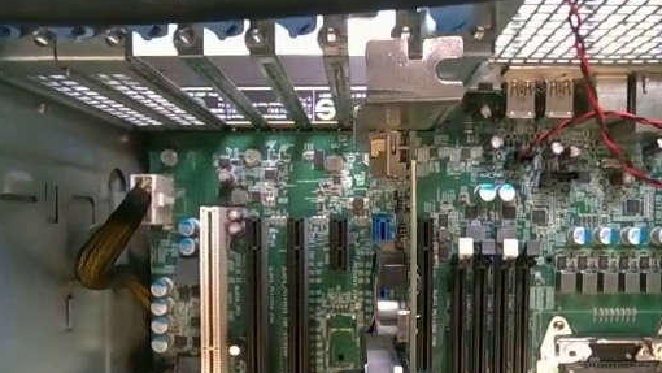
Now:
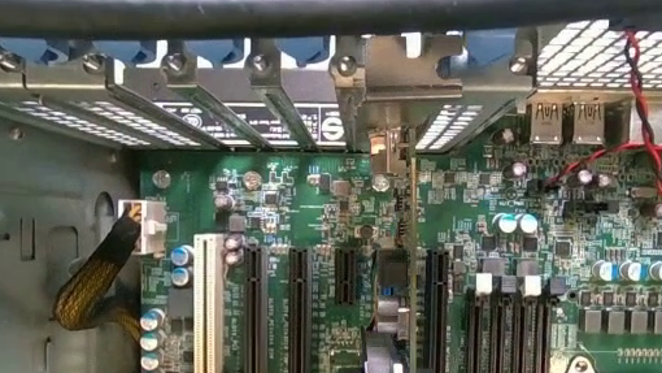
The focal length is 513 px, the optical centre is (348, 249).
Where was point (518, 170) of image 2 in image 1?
[496, 144]
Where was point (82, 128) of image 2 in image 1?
[99, 105]
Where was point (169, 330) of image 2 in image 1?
[177, 297]
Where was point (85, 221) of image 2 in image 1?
[100, 193]
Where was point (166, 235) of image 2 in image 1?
[174, 209]
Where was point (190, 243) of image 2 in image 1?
[196, 215]
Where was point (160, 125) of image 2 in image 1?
[169, 101]
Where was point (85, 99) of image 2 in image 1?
[105, 71]
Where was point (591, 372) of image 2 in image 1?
[568, 330]
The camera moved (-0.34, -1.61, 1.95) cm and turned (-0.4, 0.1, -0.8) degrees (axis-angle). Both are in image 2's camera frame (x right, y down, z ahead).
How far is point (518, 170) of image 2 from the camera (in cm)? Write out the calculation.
In image 1: (496, 144)
Lens distortion: small
Corrected for the turn = (496, 144) rotated by (0.4, -0.1, 0.8) degrees = (497, 142)
Parallax in y = 142 - 170 = -28 px
Pixels from centre = 142 - 249 = -107 px
Depth = (focal length * move down - pixels from centre * move ahead) / parallax = (513 * (-1.61) - (-107) * 1.95) / (-28) = (-825.93 - (-208.65)) / (-28) = -617.28 / (-28) = 22.0 cm
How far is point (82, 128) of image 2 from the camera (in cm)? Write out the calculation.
In image 1: (99, 105)
Lens distortion: small
Corrected for the turn = (99, 105) rotated by (0.4, -0.1, 0.8) degrees = (99, 98)
Parallax in y = 98 - 128 = -30 px
Pixels from centre = 98 - 249 = -151 px
Depth = (focal length * move down - pixels from centre * move ahead) / parallax = (513 * (-1.61) - (-151) * 1.95) / (-30) = (-825.93 - (-294.45)) / (-30) = -531.48 / (-30) = 17.7 cm
